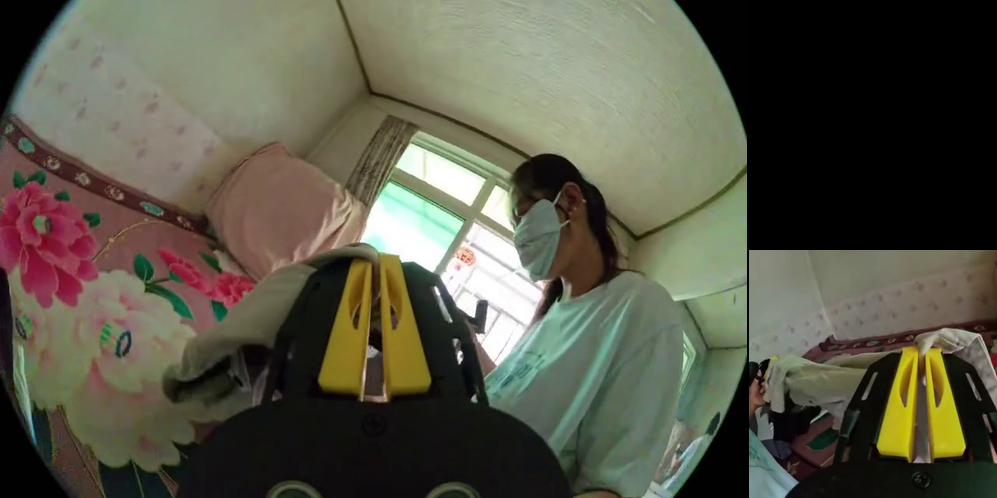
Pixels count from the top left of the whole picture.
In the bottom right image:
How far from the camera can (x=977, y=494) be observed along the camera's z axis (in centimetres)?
3.9

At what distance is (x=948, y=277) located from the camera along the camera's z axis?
135.8cm

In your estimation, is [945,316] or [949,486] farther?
[945,316]

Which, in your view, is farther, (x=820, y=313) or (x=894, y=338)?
(x=820, y=313)

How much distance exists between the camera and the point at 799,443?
0.902m

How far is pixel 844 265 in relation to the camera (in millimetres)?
1902

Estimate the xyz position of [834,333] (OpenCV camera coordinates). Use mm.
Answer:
(-623, -606, 2655)

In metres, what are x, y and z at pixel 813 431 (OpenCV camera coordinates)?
(-0.349, 0.323, 0.957)

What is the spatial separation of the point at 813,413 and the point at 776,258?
2.091m

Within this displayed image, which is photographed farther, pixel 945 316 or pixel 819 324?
pixel 819 324

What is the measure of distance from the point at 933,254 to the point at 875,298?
0.848 metres

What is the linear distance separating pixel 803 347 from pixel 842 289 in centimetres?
93.4

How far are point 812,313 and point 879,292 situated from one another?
1088 mm

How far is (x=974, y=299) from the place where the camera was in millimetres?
1338

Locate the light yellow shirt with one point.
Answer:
[826, 383]

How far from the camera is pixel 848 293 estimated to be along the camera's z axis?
2.102 meters

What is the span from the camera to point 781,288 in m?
1.976

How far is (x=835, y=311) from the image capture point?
2.391 m
